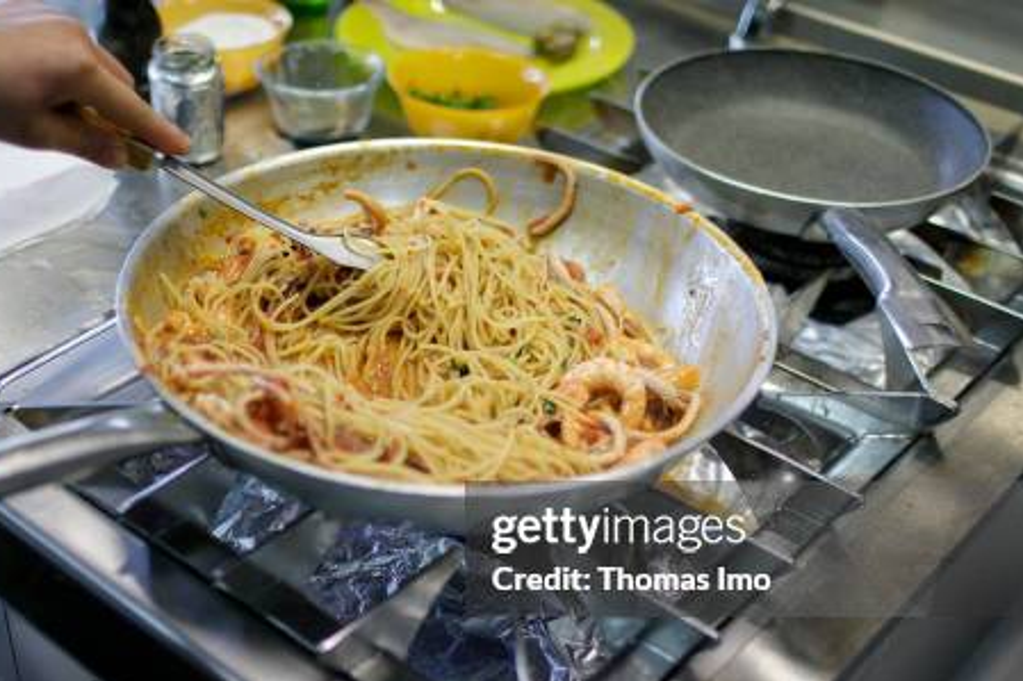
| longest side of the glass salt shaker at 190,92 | 0.1 meters. |
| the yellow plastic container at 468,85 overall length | 0.1 meters. |
